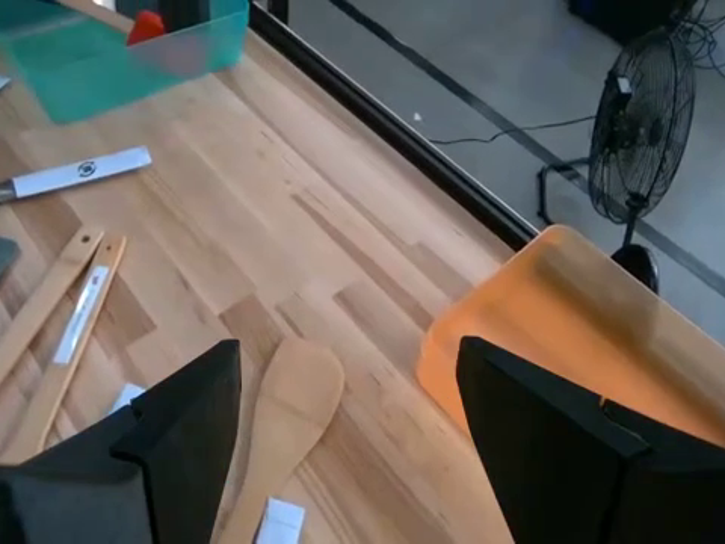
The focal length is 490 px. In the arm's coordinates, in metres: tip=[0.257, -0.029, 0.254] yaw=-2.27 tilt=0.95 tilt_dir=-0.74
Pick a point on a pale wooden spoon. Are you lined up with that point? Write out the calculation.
Pale wooden spoon: at (289, 396)
Spot straight below the gripper: (300, 518)
Gap right in the image ≈ -0.010 m
Gap up in the image ≈ 0.086 m
Image right, in the arm's axes = (cos(yaw), sin(yaw)) = (cos(-2.27), sin(-2.27)) = (-0.644, -0.765)
Image up, in the arm's axes = (-sin(yaw), cos(yaw)) = (0.765, -0.644)
Move = gap right · image right + gap up · image up = -0.010 · (-0.644, -0.765) + 0.086 · (0.765, -0.644) = (0.072, -0.048) m
Goal = tip + move = (0.257, -0.029) + (0.072, -0.048) = (0.329, -0.077) m
Distance to move = √(0.072² + (-0.048)²) = 0.087 m
Lined up (within 0.02 m)? 0.087 ≥ 0.02, so no
